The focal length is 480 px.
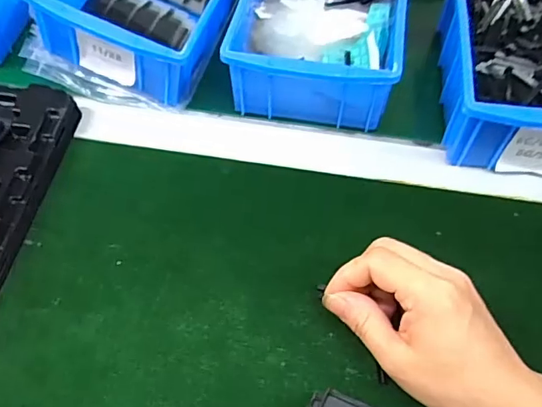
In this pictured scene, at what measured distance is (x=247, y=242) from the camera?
1.159 feet

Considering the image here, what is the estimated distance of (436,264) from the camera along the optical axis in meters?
0.276

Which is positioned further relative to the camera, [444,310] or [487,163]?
[487,163]

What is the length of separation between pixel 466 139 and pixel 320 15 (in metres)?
0.173

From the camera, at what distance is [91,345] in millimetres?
306

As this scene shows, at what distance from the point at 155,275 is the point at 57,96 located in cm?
18.6

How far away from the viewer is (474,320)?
0.814 ft

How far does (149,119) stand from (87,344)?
0.205 meters

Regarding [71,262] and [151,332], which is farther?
[71,262]

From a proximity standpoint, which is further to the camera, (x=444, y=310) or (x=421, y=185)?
(x=421, y=185)

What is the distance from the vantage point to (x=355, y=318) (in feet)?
0.907

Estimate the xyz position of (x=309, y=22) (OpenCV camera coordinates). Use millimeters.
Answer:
(32, -153, 446)

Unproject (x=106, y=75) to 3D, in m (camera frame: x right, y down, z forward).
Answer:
(-0.140, -0.105, 0.425)

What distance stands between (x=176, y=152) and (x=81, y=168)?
0.256ft

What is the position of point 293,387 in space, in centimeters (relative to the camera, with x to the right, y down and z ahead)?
(1.4, 11.5, 28.9)

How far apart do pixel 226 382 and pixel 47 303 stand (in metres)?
0.138

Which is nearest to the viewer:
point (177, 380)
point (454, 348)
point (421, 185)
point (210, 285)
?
point (454, 348)

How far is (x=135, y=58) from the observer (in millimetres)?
401

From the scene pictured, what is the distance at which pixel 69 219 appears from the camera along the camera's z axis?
0.366 metres

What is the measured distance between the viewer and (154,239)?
0.354m

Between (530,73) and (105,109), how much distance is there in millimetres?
340

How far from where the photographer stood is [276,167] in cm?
39.8

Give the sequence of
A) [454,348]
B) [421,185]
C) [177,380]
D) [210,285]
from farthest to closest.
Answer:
1. [421,185]
2. [210,285]
3. [177,380]
4. [454,348]
